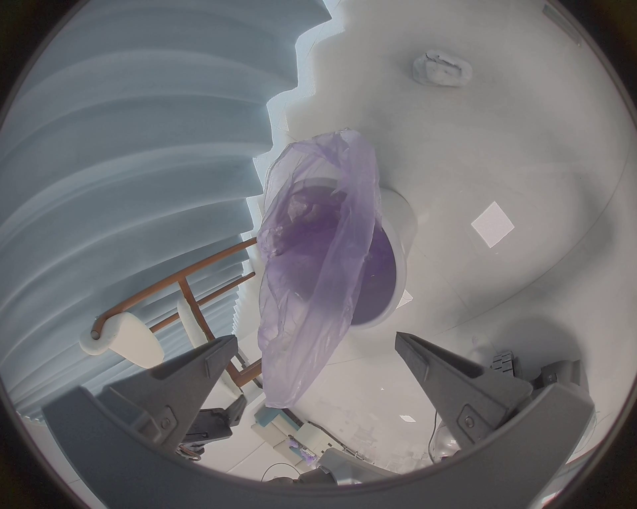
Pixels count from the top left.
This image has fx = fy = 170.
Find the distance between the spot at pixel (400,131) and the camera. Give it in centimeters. 28.9cm
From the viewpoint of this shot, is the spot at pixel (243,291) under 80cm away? no
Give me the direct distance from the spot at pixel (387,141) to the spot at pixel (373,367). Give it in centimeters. 78.9cm
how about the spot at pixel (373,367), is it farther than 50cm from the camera yes
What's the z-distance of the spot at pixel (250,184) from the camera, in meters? 0.554m
